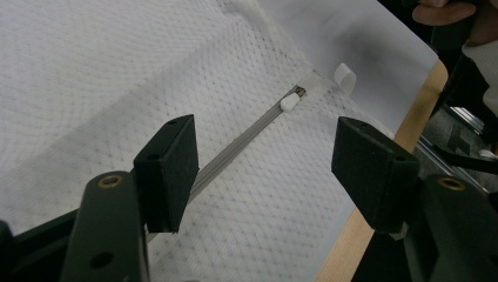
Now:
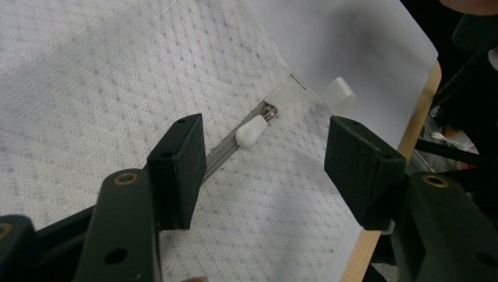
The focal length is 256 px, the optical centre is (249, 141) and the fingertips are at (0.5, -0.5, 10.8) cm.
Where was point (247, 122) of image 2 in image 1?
[287, 97]
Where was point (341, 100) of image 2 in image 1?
[343, 77]
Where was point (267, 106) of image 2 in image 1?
[299, 88]
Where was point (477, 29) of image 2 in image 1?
[444, 32]
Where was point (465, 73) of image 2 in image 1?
[458, 69]
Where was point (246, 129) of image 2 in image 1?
[286, 101]
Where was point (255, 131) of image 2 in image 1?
[292, 102]
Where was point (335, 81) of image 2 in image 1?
[340, 66]
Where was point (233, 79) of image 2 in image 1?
[276, 73]
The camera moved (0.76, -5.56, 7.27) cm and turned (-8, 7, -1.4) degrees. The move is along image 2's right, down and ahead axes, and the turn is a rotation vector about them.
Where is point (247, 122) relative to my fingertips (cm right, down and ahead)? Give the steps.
Match in image 1: (287, 97)
Lens distortion: small
With the camera's turn undone = (287, 97) rotated by (8, -7, 1.4) degrees = (258, 60)
Disparity in y = 60 - 122 = -62 px
Pixels from centre = 60 - 141 = -81 px
Depth = (focal length * move down - pixels from centre * move ahead) / disparity = (256 * (-5.56) - (-81) * 7.27) / (-62) = (-1423.36 - (-588.87)) / (-62) = -834.49 / (-62) = 13.5 cm
Right of the camera = (x - centre x) * depth / focal length = (247 - 249) * 13.5 / 256 = -0.1 cm
Down from the camera = (y - centre y) * depth / focal length = (122 - 141) * 13.5 / 256 = -1.0 cm
Offset = (right, down, depth) - fingertips = (-0.1, -1.0, 13.5) - (0.5, -0.5, 10.8) = (-0.6, -0.5, 2.7) cm
Between the fingers? no
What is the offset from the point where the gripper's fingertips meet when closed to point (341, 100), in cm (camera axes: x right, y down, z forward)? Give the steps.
Match in image 1: (343, 77)
Lens distortion: small
With the camera's turn undone = (343, 77) rotated by (8, -7, 1.4) degrees = (314, 43)
Disparity in y = 43 - 100 = -57 px
Pixels from centre = 43 - 141 = -98 px
Depth = (focal length * move down - pixels from centre * move ahead) / disparity = (256 * (-5.56) - (-98) * 7.27) / (-57) = (-1423.36 - (-712.46)) / (-57) = -710.9 / (-57) = 12.5 cm
Right of the camera = (x - centre x) * depth / focal length = (341 - 249) * 12.5 / 256 = 4.5 cm
Down from the camera = (y - centre y) * depth / focal length = (100 - 141) * 12.5 / 256 = -2.0 cm
Offset = (right, down, depth) - fingertips = (4.5, -2.0, 12.5) - (0.5, -0.5, 10.8) = (4.0, -1.5, 1.7) cm
Between the fingers? no
